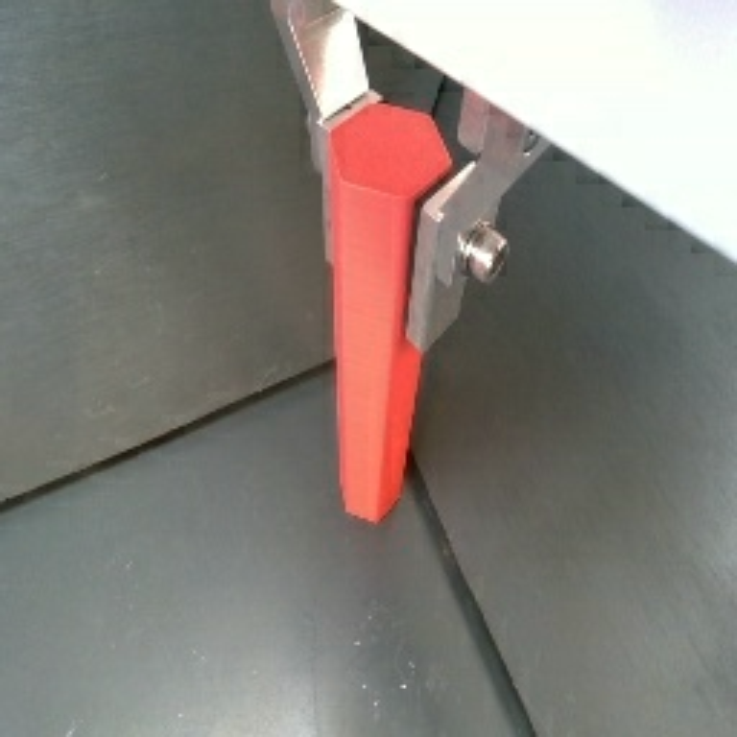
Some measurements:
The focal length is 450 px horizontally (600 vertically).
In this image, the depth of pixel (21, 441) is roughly 8.6 in.
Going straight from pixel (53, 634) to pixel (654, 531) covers 10.0 in.
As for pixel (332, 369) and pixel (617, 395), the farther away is pixel (332, 369).
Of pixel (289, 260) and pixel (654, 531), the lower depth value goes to pixel (654, 531).
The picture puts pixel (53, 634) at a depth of 7.9 in.
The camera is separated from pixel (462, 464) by 8.5 in.
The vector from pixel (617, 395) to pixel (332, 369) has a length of 5.9 in.
